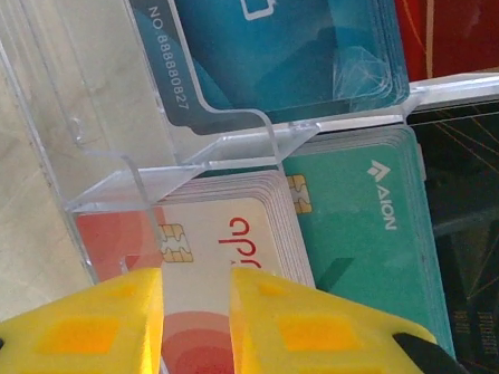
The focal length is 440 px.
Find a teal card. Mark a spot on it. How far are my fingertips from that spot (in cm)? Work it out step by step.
Where the fingertips would meet: pixel (196, 291), depth ≈ 9.3 cm
Teal card: pixel (356, 182), depth ≈ 10.3 cm
Forward = object depth - fingertip depth = 10.3 - 9.3 = 1.0 cm
Right of the fingertips ≈ 3.8 cm
Down from the fingertips ≈ -2.2 cm
Distance = √(forward² + right² + down²) = √(1.0² + 3.8² + (-2.2)²) = 4.5 cm
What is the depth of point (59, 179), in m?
0.12
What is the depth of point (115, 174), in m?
0.13
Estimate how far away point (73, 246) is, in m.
0.12
